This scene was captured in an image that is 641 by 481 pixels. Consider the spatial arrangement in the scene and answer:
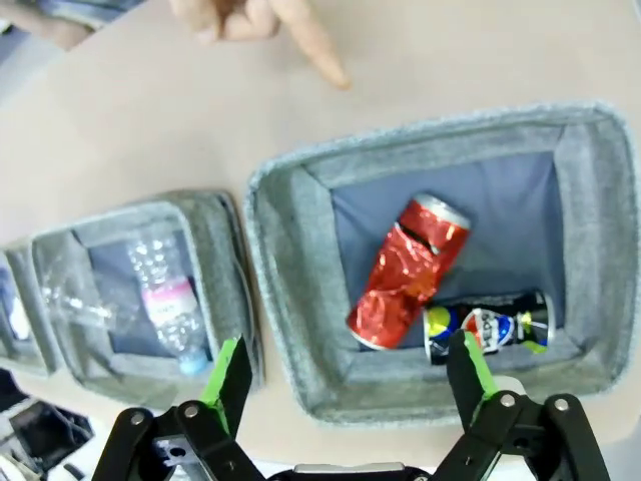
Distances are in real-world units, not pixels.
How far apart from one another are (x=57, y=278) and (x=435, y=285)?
1.520ft

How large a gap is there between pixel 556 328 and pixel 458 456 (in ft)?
0.937

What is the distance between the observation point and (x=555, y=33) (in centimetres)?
24.0

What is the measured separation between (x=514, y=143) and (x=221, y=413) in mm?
289

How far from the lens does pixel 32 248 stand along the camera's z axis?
0.367 metres

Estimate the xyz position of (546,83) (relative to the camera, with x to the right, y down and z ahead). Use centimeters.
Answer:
(20.0, -14.6, 25.5)

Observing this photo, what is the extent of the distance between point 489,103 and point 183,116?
0.302 m

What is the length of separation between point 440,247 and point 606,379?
188 millimetres

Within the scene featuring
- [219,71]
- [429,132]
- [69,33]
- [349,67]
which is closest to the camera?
[429,132]

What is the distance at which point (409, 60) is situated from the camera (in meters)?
0.286

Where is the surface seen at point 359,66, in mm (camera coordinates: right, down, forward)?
(36, -164, 300)

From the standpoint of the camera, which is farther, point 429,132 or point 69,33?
point 69,33

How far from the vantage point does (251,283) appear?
0.369 m

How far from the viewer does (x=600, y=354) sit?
24.8 centimetres

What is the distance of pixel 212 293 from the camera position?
307 millimetres

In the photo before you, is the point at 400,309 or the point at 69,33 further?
the point at 69,33

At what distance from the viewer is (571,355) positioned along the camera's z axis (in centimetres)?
27.8

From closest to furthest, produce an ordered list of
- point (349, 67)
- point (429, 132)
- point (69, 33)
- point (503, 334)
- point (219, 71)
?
point (429, 132) < point (503, 334) < point (349, 67) < point (219, 71) < point (69, 33)

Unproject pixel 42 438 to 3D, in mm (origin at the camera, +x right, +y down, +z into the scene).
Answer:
(-1961, 1335, 1806)

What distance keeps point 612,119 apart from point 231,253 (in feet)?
1.107

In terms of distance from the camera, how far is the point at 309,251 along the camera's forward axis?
1.082 feet

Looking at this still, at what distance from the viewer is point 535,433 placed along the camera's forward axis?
0.265 feet

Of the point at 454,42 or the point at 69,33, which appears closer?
the point at 454,42
